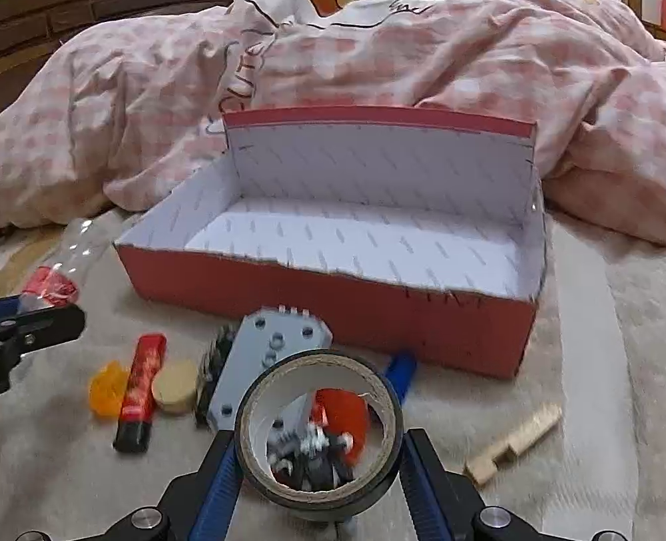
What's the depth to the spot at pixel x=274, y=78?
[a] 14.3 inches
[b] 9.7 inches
a
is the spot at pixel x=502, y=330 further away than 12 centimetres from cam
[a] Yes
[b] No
a
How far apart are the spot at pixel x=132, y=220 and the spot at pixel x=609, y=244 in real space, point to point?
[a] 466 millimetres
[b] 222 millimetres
a
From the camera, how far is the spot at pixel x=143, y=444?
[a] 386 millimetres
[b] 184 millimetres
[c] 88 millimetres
b
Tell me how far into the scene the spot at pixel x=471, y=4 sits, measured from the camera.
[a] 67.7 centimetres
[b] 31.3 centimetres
b
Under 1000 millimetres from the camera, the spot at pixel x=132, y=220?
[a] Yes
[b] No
a
